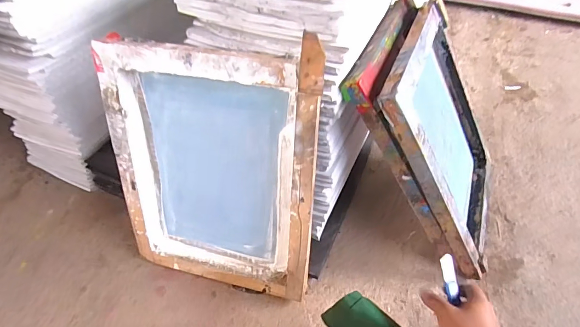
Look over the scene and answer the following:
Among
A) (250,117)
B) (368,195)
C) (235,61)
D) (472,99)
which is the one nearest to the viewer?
(235,61)

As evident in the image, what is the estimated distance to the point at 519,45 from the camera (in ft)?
4.495

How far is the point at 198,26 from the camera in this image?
0.645 m

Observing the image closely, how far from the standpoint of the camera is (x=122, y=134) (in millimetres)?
653

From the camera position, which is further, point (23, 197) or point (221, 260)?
point (23, 197)

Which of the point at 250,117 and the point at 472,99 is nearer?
the point at 250,117

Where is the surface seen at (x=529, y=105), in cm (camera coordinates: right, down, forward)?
(74.1, -17.9, 112.6)

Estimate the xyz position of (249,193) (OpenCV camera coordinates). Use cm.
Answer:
(-7.8, 5.7, 69.6)

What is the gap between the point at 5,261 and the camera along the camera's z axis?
0.814 metres

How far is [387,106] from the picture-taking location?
560 millimetres

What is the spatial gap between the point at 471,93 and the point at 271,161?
86.3 centimetres

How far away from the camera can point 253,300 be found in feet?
2.449

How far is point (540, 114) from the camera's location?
1097mm

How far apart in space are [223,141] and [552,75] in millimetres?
1186

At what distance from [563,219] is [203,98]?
85.2 centimetres

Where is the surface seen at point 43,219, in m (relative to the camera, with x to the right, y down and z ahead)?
(-0.601, 0.137, 0.887)

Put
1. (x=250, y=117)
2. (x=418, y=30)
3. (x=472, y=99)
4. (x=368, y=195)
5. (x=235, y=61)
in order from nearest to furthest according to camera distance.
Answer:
(x=235, y=61) < (x=250, y=117) < (x=418, y=30) < (x=368, y=195) < (x=472, y=99)

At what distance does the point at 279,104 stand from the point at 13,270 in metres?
0.707

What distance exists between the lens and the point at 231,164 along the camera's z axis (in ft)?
2.214

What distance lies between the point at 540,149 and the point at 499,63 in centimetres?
42.9

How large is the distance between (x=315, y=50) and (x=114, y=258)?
0.651m

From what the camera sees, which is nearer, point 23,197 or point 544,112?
point 23,197

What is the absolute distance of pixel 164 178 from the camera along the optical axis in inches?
28.52
